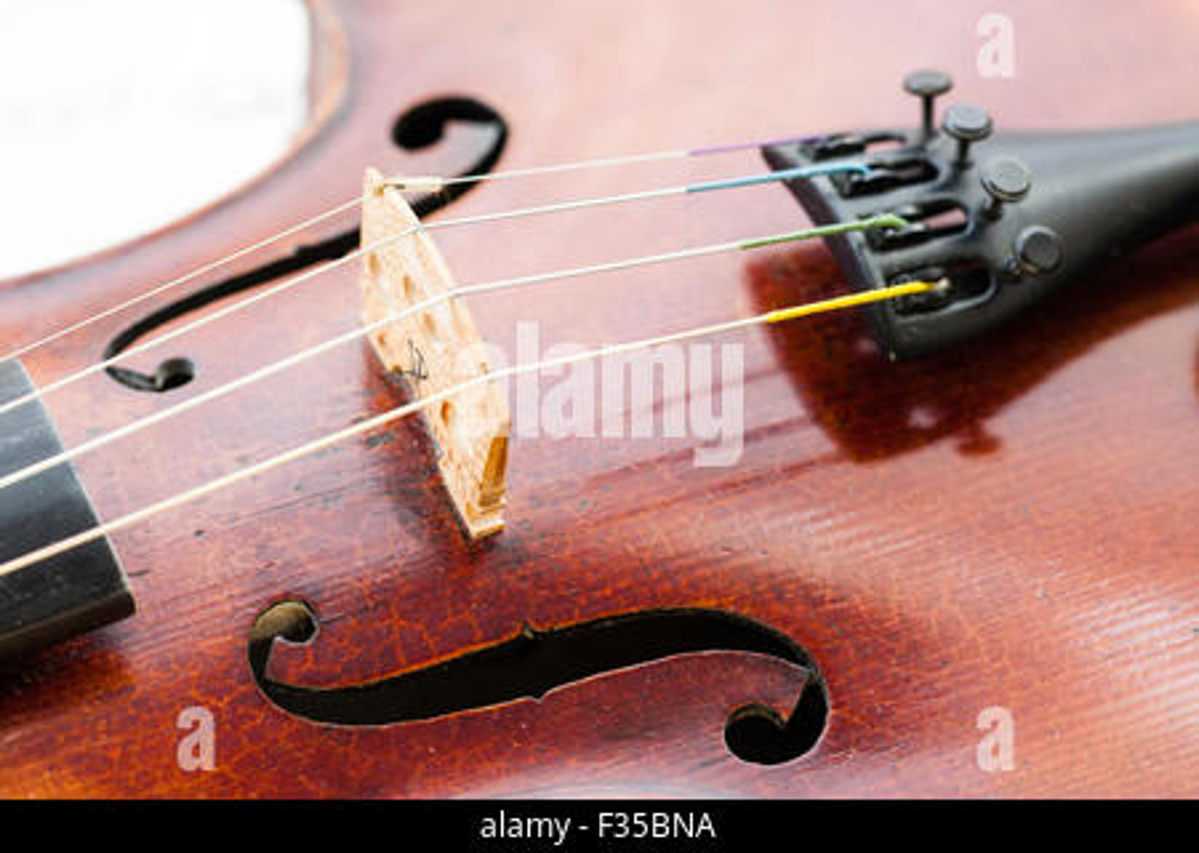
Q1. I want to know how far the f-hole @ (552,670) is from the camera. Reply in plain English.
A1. The f-hole @ (552,670) is at a depth of 23.0cm.

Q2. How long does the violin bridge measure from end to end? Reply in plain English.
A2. The true length of the violin bridge, not its pixel size, is 4.0cm.

